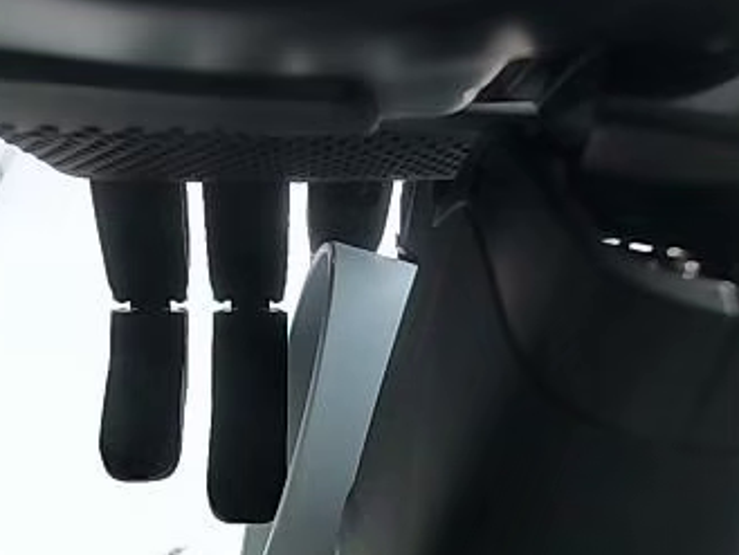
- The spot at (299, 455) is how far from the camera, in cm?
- Estimated at 12.5 cm.
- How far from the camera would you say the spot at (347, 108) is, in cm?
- Looks like 6.4 cm.
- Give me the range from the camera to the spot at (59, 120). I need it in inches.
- Roughly 2.6 in from the viewpoint.
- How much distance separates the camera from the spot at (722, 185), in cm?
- Its depth is about 6.4 cm.
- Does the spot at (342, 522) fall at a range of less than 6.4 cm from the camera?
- nope
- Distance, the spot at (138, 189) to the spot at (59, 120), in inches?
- 1.8 in or so.
